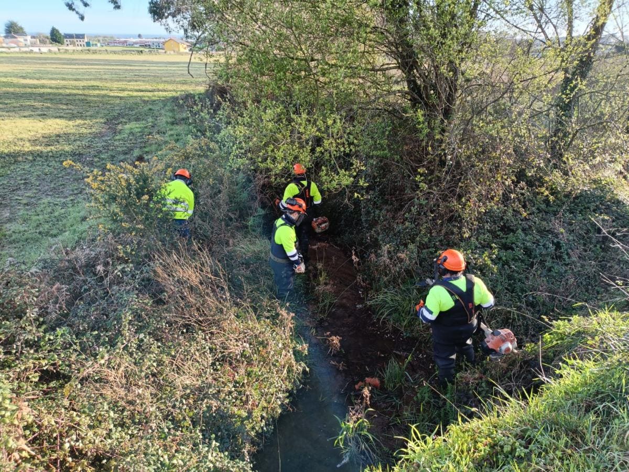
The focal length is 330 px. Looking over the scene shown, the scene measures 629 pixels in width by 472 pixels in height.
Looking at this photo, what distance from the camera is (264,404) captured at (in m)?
3.97

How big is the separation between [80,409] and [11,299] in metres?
1.66

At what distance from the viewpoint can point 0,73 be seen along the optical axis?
1239 inches

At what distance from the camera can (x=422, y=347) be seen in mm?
5090

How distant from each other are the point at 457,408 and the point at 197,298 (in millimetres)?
3385

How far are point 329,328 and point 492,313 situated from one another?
97.8 inches

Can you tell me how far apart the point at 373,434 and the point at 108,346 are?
10.3 feet

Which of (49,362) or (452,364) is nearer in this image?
(49,362)

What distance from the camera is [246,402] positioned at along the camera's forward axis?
3.85m

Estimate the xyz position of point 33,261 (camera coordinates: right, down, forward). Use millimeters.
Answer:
(-4790, 442, 5664)

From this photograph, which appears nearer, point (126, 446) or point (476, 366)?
point (126, 446)

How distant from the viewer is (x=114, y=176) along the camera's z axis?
5340 mm

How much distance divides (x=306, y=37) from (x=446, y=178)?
3195 millimetres

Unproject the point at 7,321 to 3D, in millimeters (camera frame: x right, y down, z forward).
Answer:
(-3086, 862, 3344)

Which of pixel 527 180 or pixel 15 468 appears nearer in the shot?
pixel 15 468

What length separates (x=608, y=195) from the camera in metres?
5.43

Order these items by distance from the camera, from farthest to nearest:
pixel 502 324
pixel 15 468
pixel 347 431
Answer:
pixel 502 324 → pixel 347 431 → pixel 15 468

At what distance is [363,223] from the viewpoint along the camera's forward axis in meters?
6.87

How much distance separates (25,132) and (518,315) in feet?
64.6

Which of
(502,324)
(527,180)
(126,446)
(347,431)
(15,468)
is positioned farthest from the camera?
(527,180)

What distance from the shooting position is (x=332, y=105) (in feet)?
19.2

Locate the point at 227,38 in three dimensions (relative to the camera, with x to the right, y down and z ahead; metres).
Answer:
(-1.51, -3.42, 5.77)

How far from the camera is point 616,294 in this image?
4359 millimetres
